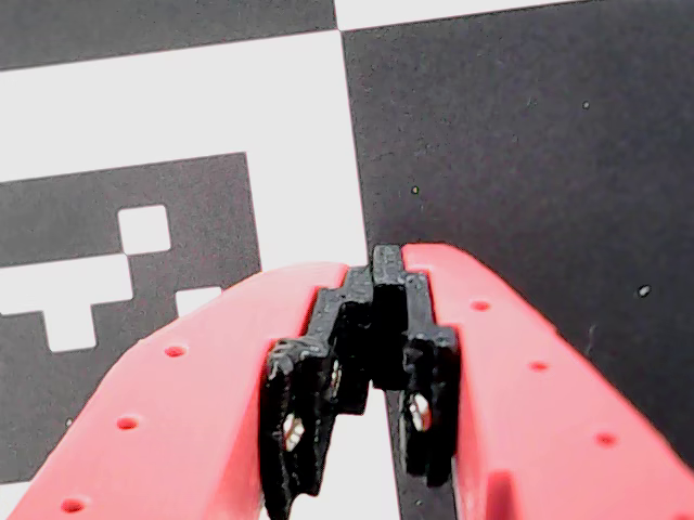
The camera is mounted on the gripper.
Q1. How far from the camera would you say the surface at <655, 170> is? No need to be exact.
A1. Maybe 0.08 m.

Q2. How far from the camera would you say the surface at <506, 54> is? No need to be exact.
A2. Maybe 0.08 m.

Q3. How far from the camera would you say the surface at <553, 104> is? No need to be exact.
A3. Maybe 0.08 m.

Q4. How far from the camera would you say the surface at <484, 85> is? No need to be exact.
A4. Maybe 0.08 m.

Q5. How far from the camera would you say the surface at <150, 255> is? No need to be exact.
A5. Maybe 0.08 m.

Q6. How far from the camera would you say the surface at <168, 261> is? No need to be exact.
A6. Maybe 0.08 m.

